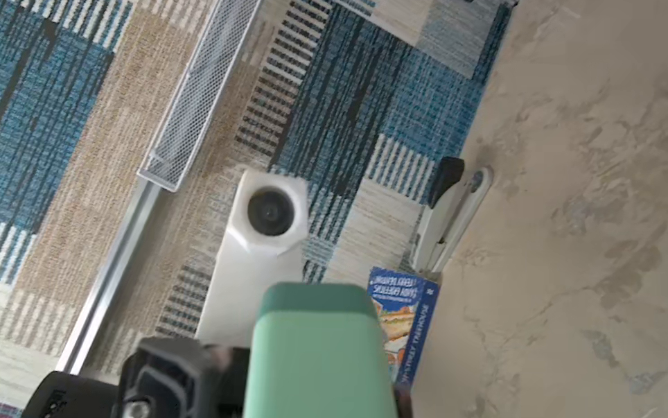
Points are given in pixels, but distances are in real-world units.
line length the spot at pixel x=356, y=295 to the spot at pixel x=242, y=107 ... 0.614 metres.
measured depth of the spot at pixel x=356, y=295 ... 0.101 metres.
the spot at pixel x=243, y=10 depth ... 0.627 metres.
